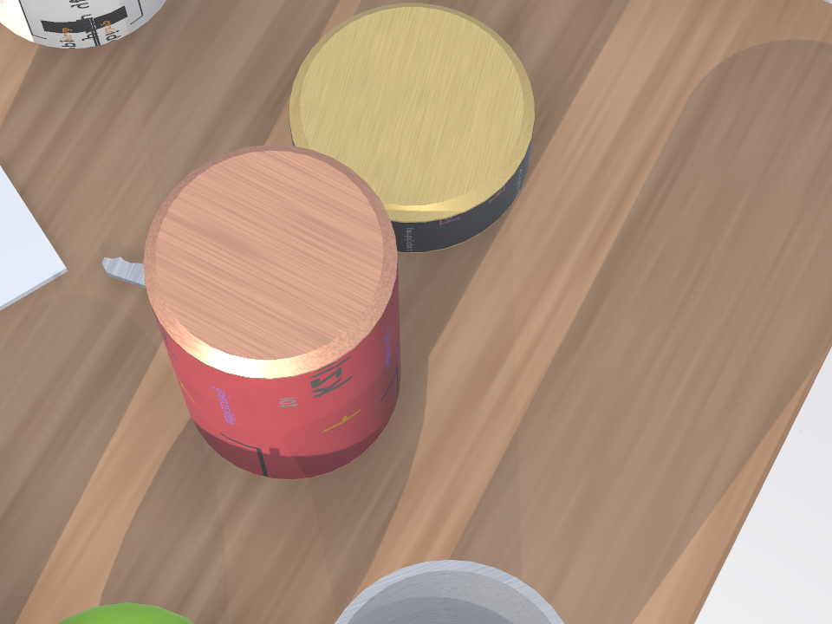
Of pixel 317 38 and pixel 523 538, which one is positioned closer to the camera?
pixel 523 538

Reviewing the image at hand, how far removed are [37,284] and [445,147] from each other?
15.1 cm

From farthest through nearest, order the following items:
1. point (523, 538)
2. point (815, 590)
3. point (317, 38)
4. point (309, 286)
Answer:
point (815, 590) > point (317, 38) > point (523, 538) > point (309, 286)

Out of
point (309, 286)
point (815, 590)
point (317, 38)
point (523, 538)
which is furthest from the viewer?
point (815, 590)

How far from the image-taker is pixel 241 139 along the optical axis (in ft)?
2.22

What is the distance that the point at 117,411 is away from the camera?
0.64 m

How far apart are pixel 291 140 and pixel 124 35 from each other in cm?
7.4

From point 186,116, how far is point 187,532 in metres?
0.16

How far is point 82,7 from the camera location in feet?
2.16

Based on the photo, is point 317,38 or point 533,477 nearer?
point 533,477

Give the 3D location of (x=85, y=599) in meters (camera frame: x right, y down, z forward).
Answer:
(-0.109, 0.094, 0.614)

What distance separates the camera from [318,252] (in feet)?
1.77

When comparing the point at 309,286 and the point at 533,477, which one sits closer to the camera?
the point at 309,286

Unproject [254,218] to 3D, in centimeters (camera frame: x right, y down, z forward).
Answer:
(-4.7, -2.7, 54.4)

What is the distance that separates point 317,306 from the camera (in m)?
0.53

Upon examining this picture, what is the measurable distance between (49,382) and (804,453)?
1.02 m

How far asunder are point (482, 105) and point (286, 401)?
0.15m

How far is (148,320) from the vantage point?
650 millimetres

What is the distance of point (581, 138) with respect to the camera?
676mm

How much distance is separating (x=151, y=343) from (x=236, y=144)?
8.1 centimetres

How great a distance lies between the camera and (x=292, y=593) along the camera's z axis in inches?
24.20

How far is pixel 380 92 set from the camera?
2.111 ft

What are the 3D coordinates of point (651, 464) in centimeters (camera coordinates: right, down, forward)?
(7.9, 5.2, 63.1)
